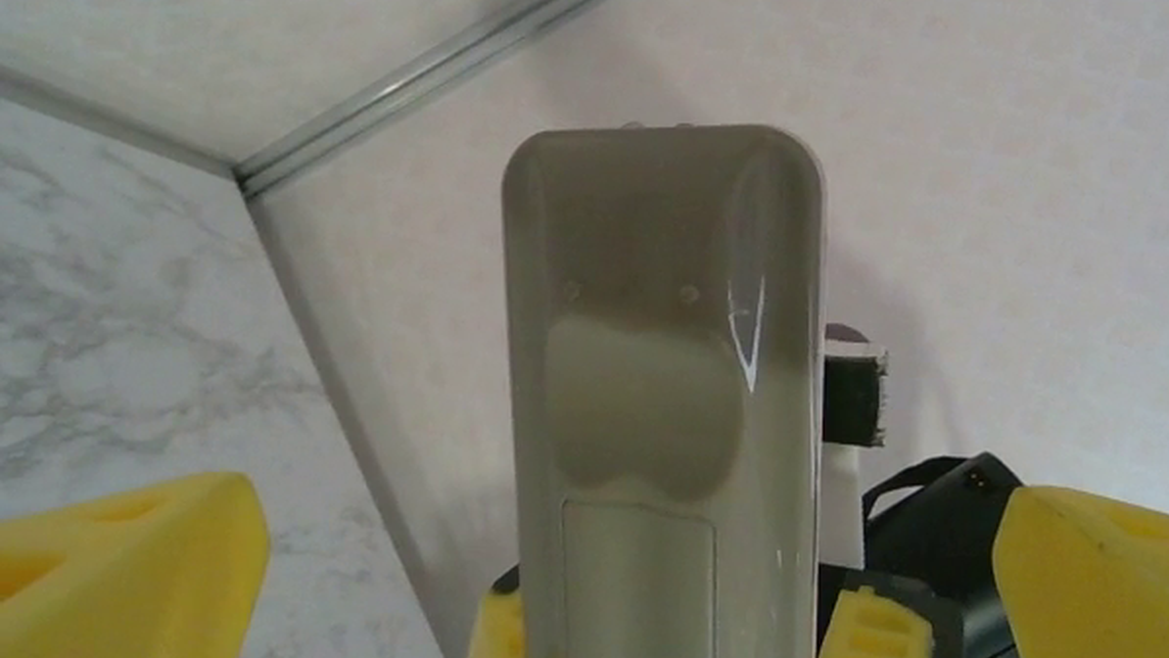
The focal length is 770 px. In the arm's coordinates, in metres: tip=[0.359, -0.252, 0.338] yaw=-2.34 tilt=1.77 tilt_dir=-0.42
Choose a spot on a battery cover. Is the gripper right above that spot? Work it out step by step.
Battery cover: at (664, 598)
Where the gripper would land: below the image
Error right in the image ≈ 0.019 m
Error up in the image ≈ 0.015 m
Image right, in the arm's axes = (cos(yaw), sin(yaw)) = (cos(-2.34), sin(-2.34)) = (-0.696, -0.718)
Image up, in the arm's axes = (-sin(yaw), cos(yaw)) = (0.718, -0.696)
Move = error right × image right + error up × image up = 0.019 × (-0.696, -0.718) + 0.015 × (0.718, -0.696) = (-0.002, -0.024) m
Target = tip + move = (0.359, -0.252) + (-0.002, -0.024) = (0.357, -0.276) m
Distance to move = √((-0.002)² + (-0.024)²) = 0.024 m
Lined up (within 0.02 m)? 0.024 ≥ 0.02, so no
